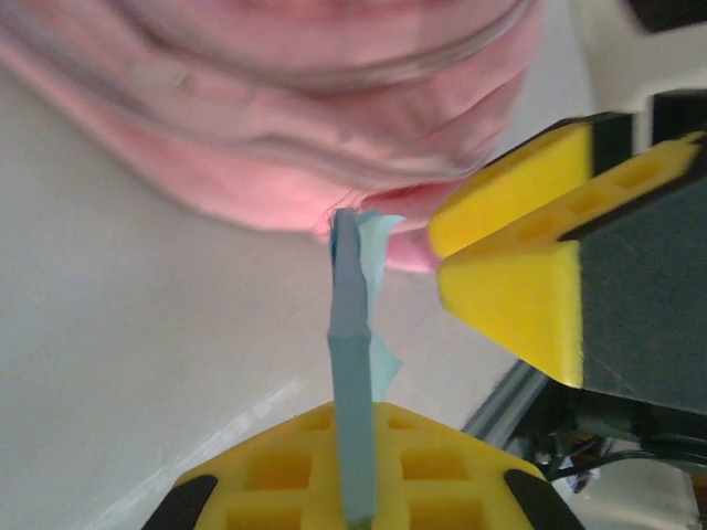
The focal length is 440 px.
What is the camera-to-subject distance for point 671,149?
0.318ft

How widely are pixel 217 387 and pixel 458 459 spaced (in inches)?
6.11

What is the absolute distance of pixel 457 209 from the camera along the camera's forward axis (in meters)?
0.151

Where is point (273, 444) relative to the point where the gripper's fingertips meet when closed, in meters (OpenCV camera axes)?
(-0.015, -0.004, -0.021)

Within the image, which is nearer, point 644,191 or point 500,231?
point 644,191

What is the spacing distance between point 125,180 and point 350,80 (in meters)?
0.101

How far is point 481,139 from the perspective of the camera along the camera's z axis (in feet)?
0.721

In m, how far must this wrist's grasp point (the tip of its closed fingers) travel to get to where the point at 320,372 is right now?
0.148

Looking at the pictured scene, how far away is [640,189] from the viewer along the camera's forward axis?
89mm

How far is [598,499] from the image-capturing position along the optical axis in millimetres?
487

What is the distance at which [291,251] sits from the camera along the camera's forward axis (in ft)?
0.758

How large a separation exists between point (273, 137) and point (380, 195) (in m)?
0.067

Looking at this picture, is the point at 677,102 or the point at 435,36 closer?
the point at 677,102

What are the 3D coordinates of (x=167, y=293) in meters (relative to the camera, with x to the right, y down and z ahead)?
(-0.081, 0.013, 0.187)

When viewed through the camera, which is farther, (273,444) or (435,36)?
(435,36)

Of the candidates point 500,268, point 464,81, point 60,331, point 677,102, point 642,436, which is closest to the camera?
point 500,268

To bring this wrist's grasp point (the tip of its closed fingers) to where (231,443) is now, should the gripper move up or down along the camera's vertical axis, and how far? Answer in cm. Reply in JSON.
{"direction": "down", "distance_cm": 5.0}

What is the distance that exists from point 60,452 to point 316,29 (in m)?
0.176

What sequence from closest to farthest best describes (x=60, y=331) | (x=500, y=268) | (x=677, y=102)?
(x=500, y=268) → (x=677, y=102) → (x=60, y=331)

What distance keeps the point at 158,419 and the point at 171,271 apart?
0.206 feet

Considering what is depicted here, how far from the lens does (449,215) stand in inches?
6.00

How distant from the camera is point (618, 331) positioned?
0.293 feet

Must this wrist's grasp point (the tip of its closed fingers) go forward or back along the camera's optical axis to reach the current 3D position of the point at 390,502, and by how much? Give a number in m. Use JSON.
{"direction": "back", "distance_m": 0.037}

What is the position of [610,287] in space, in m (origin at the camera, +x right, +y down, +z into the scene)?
(0.051, 0.005, 0.086)

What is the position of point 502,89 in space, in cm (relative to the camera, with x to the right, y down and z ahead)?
(7.8, -9.2, 22.9)

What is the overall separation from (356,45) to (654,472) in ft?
2.445

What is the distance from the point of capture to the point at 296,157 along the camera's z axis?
16.0cm
